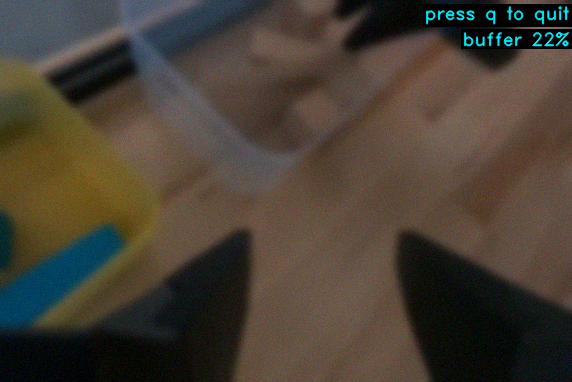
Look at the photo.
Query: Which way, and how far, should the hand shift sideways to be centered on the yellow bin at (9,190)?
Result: It comes to 0.184 metres to the left.
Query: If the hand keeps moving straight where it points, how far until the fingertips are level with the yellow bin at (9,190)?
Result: Roughly 0.128 metres.
